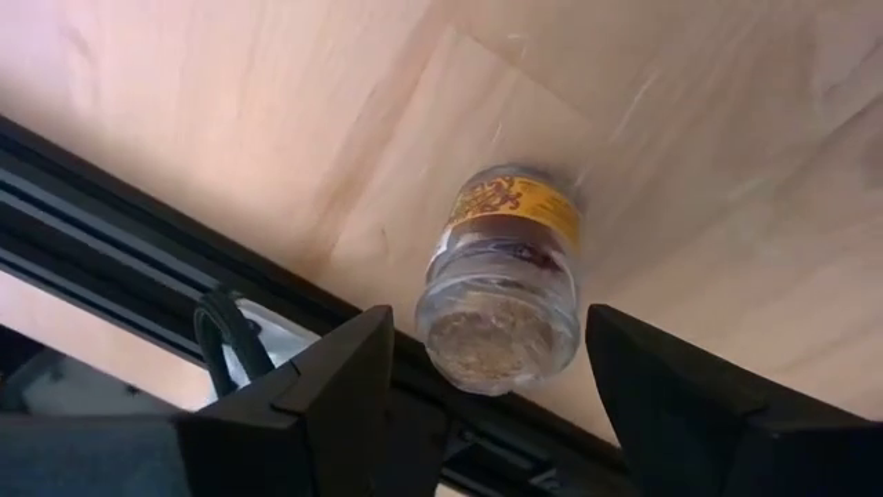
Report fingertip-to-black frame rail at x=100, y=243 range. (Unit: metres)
Approximately 0.152 m.
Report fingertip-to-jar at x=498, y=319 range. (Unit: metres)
Approximately 0.013 m.
